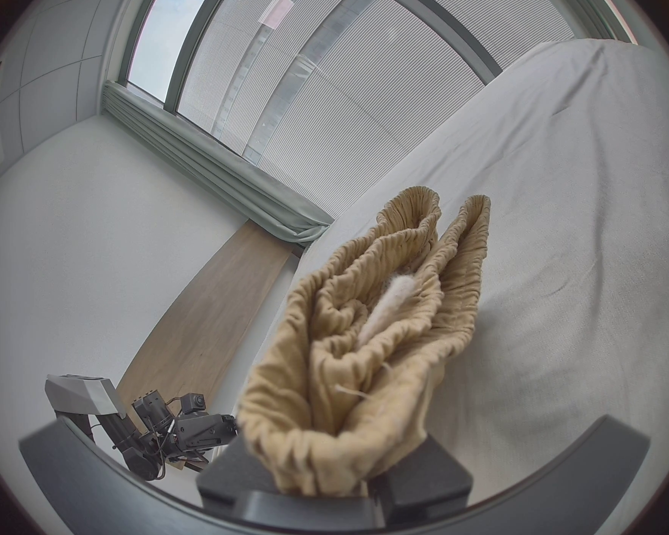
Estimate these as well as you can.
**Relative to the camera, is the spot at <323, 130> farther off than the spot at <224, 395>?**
Yes

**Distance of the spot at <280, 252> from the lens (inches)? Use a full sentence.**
From the look of it, the spot at <280, 252> is 52.6 inches from the camera.

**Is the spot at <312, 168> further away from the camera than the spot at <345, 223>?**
Yes

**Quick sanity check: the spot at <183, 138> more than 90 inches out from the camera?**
No

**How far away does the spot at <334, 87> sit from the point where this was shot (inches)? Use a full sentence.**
The scene depth at the spot at <334, 87> is 33.5 inches.

